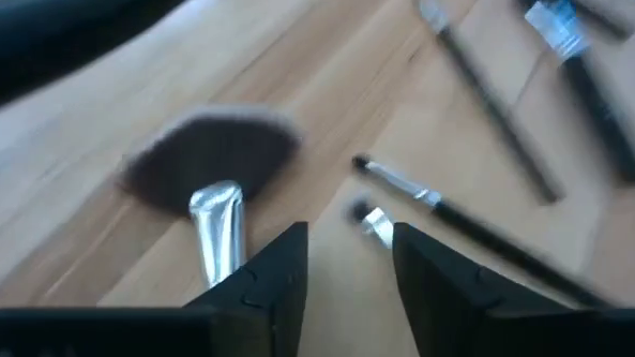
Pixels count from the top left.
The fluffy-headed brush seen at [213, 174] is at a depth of 15.3 centimeters.
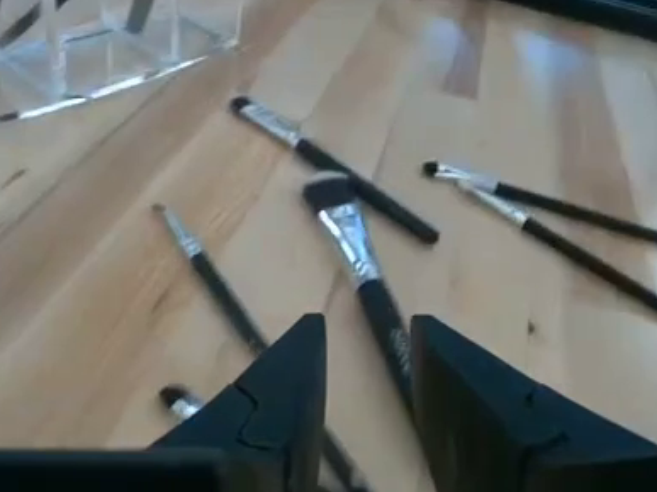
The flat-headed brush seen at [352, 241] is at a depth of 22.5 centimeters.
